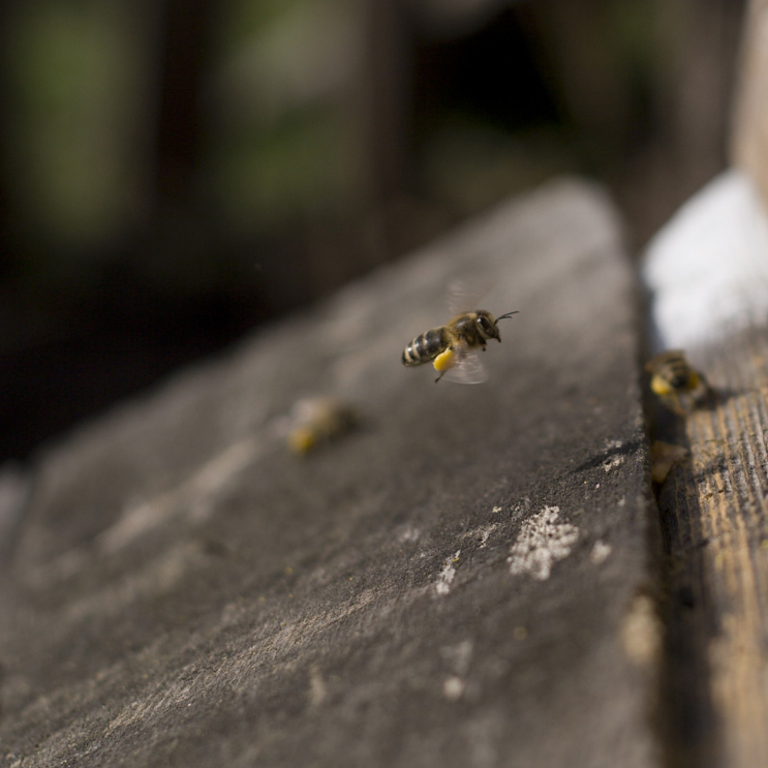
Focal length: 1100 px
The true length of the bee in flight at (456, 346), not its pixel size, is 1.5 cm.
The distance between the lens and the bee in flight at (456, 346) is 13.0 cm.
